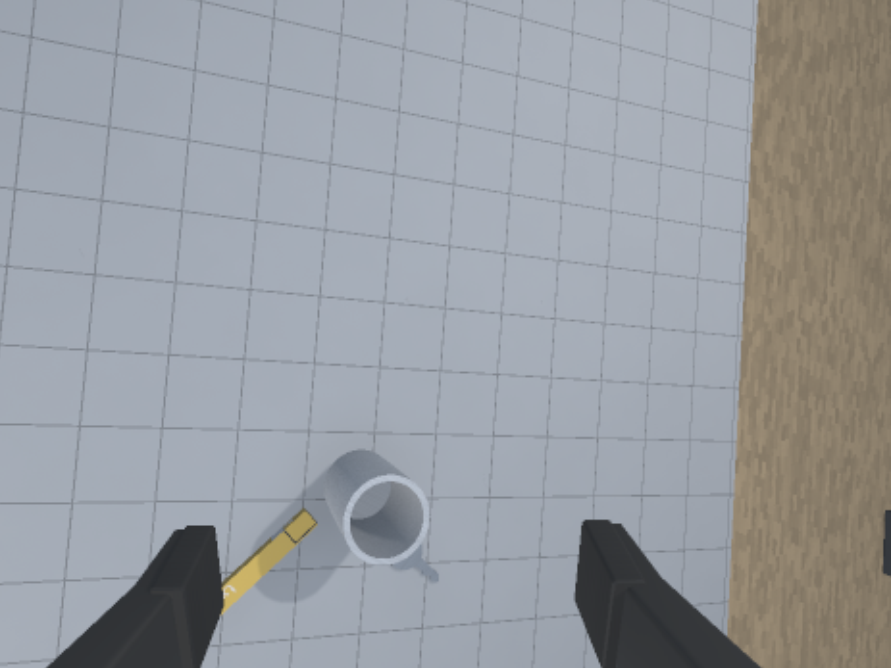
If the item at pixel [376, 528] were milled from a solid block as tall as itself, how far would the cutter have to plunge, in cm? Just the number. 6
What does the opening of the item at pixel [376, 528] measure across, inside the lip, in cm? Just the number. 4
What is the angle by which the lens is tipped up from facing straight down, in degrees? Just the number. 21
